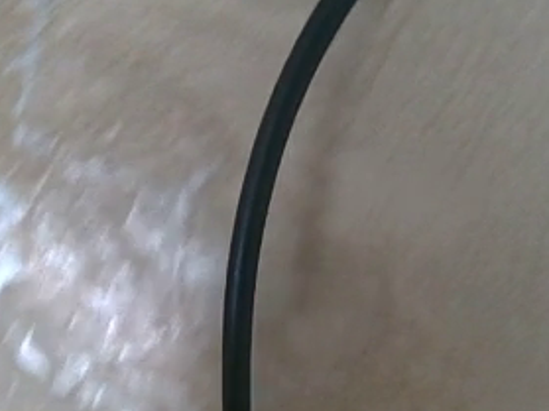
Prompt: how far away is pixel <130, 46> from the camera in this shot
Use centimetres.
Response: 9.2 cm.

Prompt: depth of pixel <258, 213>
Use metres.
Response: 0.092 m.

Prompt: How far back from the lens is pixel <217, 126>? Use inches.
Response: 3.6 in.

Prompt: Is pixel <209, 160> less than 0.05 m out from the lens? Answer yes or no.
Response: No.

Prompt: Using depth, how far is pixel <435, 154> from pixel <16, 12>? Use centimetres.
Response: 5.2 cm.

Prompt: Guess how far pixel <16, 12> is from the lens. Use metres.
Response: 0.093 m.

